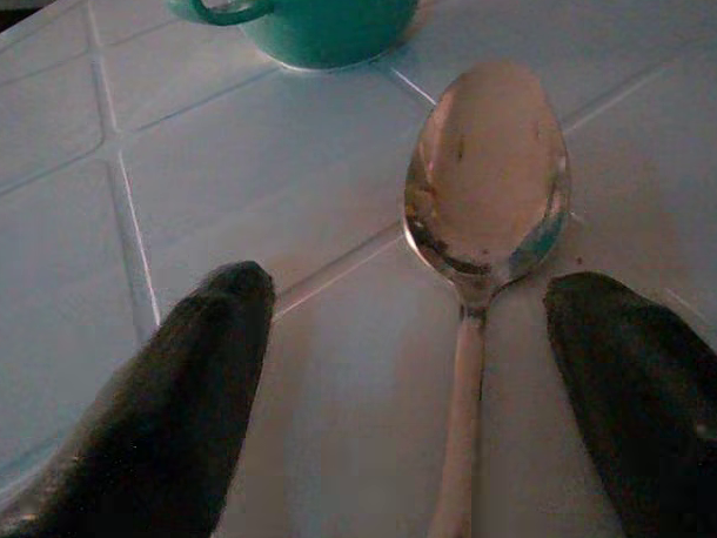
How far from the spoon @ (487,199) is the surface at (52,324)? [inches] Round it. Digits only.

5

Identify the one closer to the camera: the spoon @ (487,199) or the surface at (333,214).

spoon @ (487,199)

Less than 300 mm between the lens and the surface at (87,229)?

Yes.

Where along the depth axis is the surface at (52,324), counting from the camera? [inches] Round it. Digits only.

5

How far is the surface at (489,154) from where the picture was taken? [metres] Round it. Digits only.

0.12

